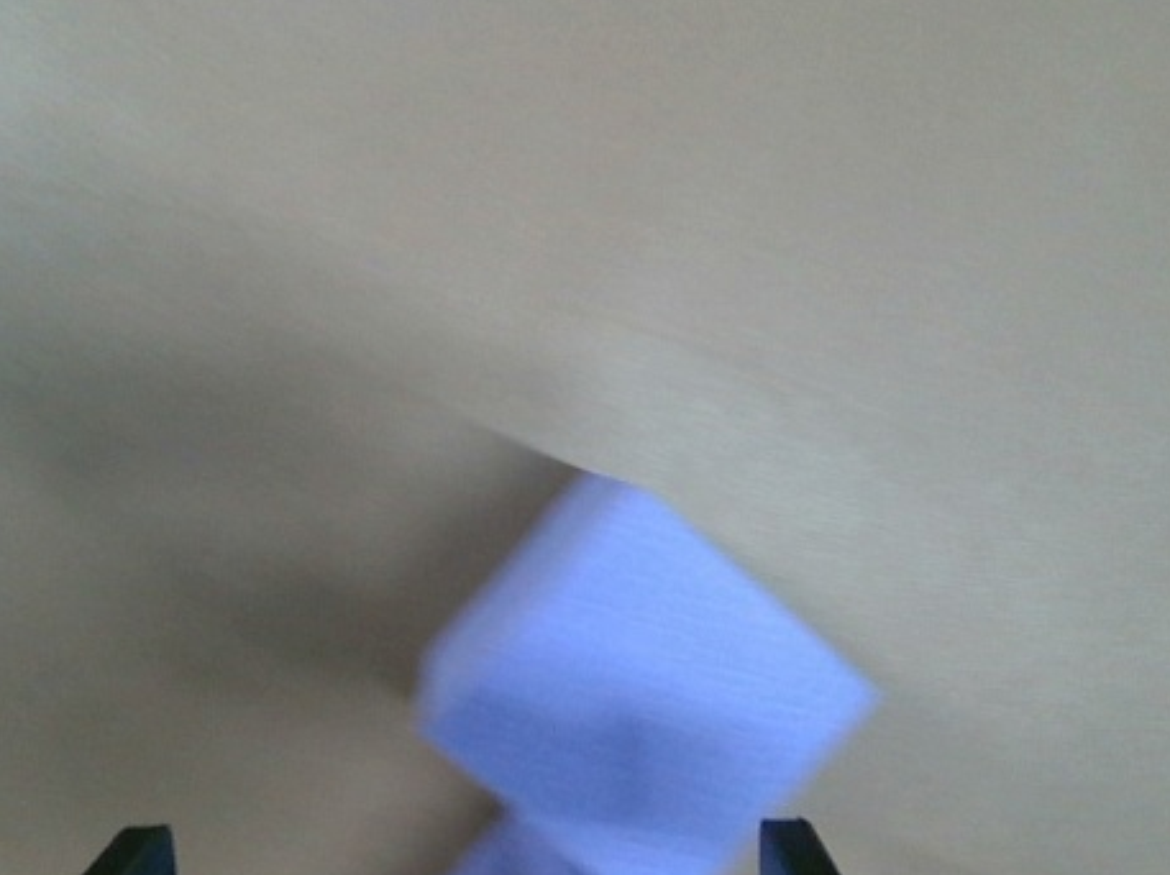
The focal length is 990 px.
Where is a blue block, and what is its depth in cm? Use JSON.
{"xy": [636, 697], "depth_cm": 18.2}
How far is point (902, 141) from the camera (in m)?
0.238
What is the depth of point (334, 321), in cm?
23.4
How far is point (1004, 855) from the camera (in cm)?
24.6
